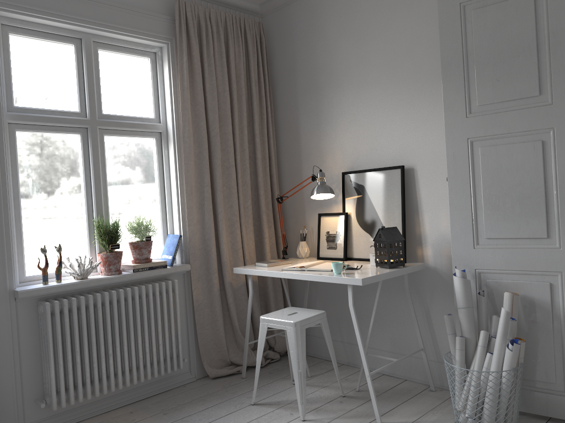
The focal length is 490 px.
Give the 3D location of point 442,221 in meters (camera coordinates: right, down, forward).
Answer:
(0.97, 0.07, 2.96)

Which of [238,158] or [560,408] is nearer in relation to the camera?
[560,408]

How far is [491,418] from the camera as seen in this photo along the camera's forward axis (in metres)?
2.35

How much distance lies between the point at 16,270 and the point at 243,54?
218cm

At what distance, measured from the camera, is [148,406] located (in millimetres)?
3016

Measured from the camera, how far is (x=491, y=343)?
8.18ft

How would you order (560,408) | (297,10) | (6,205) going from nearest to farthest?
(560,408) < (6,205) < (297,10)

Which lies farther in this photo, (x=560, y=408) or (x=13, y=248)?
(x=13, y=248)

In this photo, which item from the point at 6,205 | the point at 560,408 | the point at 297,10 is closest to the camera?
the point at 560,408

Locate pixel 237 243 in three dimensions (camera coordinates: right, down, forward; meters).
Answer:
(-0.33, 0.24, 3.57)

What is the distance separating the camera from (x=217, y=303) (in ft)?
11.2

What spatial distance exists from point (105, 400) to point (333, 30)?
9.47 ft

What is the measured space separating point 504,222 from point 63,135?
260cm

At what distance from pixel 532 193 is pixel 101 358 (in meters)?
2.55

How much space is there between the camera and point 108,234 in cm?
299

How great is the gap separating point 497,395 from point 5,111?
117 inches

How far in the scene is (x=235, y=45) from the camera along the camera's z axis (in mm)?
3698

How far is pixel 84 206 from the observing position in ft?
10.1

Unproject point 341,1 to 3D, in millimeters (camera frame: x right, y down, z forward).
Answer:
(410, -1452, 3411)

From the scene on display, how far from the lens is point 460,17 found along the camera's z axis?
2.66 m

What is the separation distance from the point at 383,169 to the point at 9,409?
2.56 meters

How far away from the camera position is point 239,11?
12.6 ft

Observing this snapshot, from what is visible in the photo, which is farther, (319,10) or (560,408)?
(319,10)
